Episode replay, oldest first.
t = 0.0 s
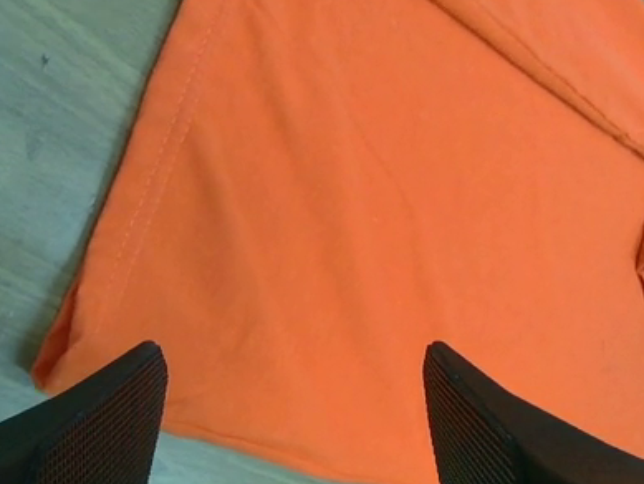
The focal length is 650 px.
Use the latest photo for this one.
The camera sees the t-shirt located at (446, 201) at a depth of 33 centimetres.
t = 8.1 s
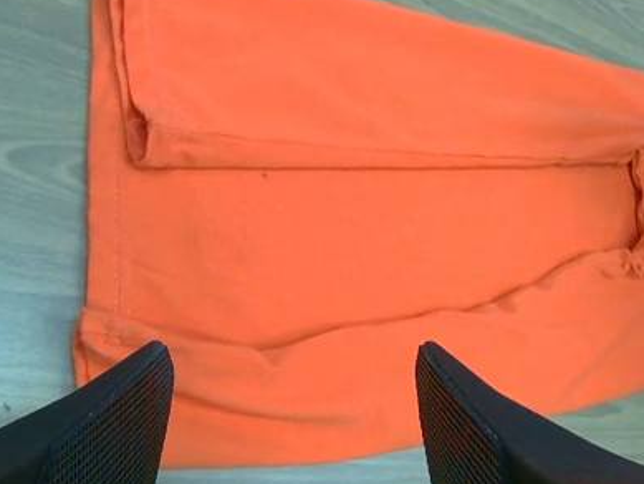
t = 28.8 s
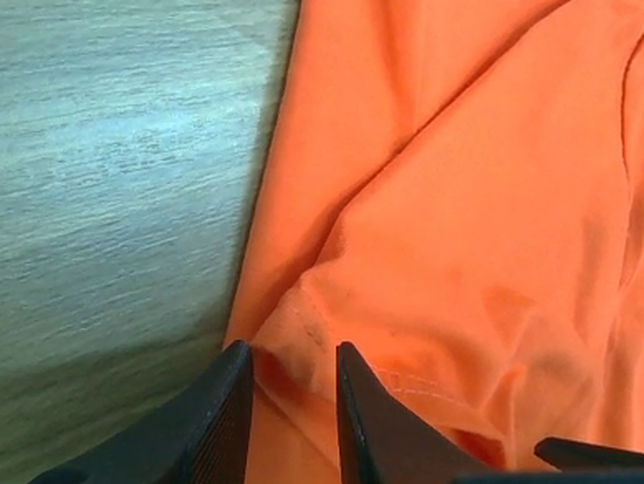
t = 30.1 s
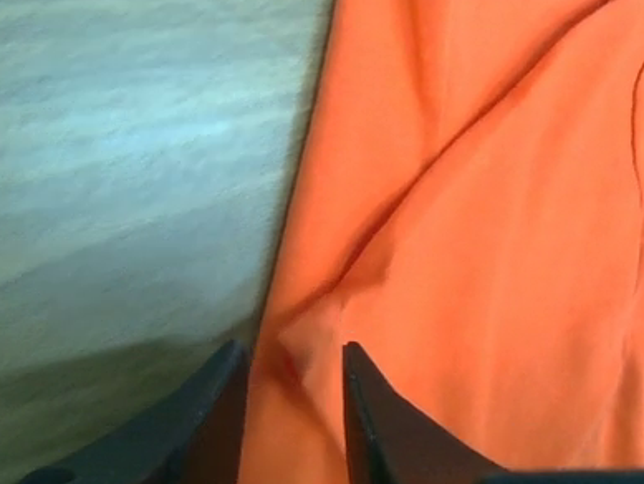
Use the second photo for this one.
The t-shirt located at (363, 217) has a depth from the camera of 36 centimetres.
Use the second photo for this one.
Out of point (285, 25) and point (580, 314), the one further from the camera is point (580, 314).
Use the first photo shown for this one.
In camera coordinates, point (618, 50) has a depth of 42 centimetres.
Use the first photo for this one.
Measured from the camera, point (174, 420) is 24 centimetres away.
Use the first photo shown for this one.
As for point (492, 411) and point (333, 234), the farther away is point (333, 234).
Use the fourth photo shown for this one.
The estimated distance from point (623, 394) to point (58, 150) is 24 centimetres.
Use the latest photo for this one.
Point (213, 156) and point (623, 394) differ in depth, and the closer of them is point (213, 156).
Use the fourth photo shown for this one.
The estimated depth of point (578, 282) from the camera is 24 centimetres.
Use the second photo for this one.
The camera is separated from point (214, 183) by 32 centimetres.
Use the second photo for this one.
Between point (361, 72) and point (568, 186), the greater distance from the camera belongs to point (568, 186).
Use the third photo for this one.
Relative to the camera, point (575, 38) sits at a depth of 22 centimetres.
